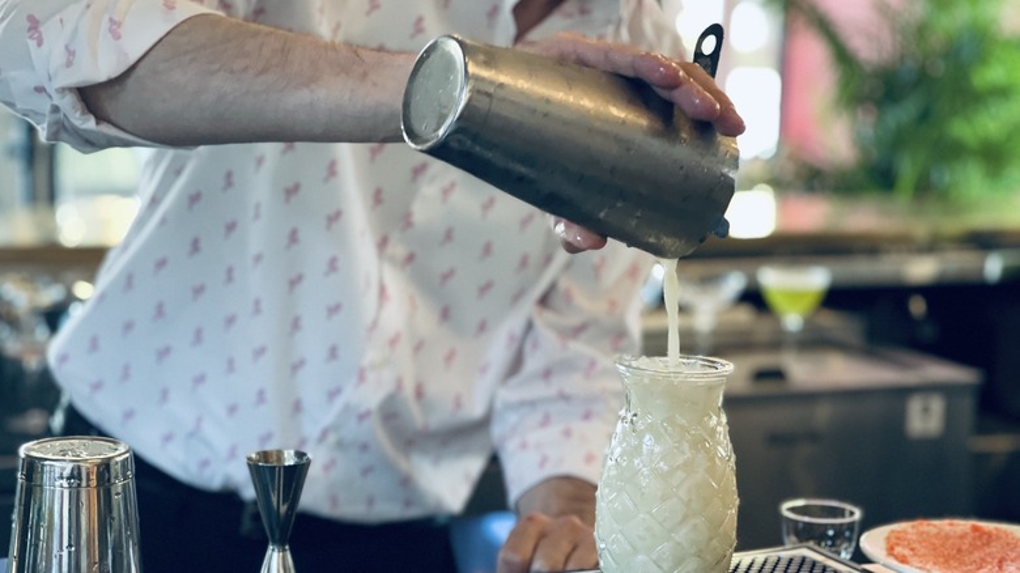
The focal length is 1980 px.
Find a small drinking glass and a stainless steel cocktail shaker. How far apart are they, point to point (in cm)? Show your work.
Small drinking glass: pixel (821, 525), depth ≈ 123.5 cm
Stainless steel cocktail shaker: pixel (576, 143), depth ≈ 99.1 cm
Offset in the image plane ≈ 27.3 cm
Depth offset = 123.5 − 99.1 = 24.4 cm
Straight-line distance = √(offset in the image plane² + depth offset²) = √(27.3² + 24.4²) = 36.6 cm
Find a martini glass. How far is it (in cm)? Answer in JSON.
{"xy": [793, 295], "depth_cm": 248.5}
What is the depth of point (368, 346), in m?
1.39
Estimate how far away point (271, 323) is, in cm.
138.2
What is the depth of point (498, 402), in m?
1.45
